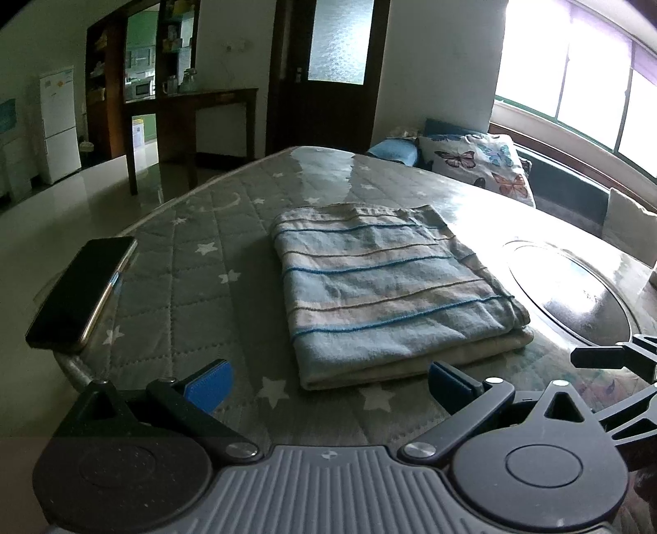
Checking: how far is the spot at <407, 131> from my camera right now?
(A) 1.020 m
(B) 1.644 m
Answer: B
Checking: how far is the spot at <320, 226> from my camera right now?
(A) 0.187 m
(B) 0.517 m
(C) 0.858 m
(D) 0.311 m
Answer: D
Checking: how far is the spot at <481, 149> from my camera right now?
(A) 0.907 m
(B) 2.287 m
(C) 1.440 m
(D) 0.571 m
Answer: C
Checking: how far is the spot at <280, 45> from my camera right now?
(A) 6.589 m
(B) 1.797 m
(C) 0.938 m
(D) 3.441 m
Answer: B
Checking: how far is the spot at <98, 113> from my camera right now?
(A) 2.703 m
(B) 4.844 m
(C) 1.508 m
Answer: A
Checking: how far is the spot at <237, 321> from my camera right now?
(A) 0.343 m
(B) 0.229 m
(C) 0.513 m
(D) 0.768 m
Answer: B
